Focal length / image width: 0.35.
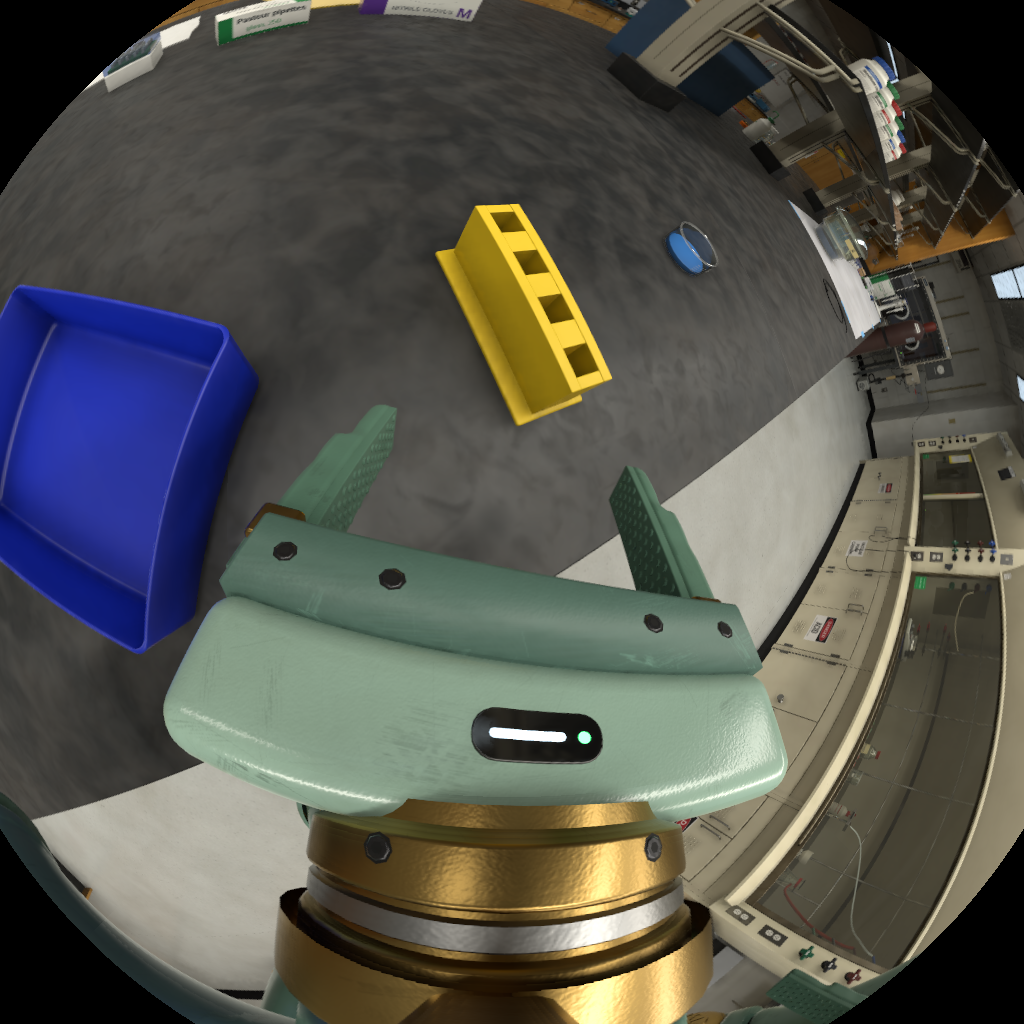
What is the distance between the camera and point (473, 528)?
24.5cm

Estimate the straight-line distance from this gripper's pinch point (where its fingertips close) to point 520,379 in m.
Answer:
0.120

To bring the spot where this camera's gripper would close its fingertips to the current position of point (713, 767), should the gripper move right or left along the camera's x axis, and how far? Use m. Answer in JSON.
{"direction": "right", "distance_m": 0.034}

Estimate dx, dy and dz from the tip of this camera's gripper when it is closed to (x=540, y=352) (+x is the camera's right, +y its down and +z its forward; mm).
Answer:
(19, -76, 62)

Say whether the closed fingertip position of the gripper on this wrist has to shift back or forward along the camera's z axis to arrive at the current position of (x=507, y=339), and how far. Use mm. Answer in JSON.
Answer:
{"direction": "forward", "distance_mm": 85}

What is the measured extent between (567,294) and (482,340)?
0.070 m

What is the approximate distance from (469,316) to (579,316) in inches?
3.23

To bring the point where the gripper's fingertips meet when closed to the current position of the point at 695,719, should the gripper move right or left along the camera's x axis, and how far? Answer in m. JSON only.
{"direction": "right", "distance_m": 0.032}

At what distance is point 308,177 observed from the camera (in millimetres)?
183

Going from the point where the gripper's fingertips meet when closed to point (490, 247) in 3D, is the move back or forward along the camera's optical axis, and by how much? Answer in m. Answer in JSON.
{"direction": "forward", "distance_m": 0.045}

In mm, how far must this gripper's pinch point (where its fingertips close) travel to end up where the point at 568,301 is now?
133

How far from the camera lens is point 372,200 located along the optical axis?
20.9 cm

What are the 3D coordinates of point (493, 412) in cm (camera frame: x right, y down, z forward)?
(-1.3, -7.1, 25.1)

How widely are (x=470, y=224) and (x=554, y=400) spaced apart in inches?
5.68

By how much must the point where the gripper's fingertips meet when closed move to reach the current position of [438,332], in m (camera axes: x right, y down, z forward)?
(-0.052, -0.105, 0.084)

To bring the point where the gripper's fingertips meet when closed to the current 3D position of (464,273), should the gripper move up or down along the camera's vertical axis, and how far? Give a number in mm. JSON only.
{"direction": "up", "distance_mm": 160}

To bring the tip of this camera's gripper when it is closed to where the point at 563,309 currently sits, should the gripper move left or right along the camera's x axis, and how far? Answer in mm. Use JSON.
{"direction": "right", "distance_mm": 35}

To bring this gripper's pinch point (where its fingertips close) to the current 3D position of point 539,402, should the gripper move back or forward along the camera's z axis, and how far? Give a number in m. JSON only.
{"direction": "forward", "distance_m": 0.091}

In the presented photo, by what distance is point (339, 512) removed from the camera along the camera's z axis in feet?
0.312

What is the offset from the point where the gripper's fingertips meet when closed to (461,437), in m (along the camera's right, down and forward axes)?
(-0.034, -0.027, 0.091)
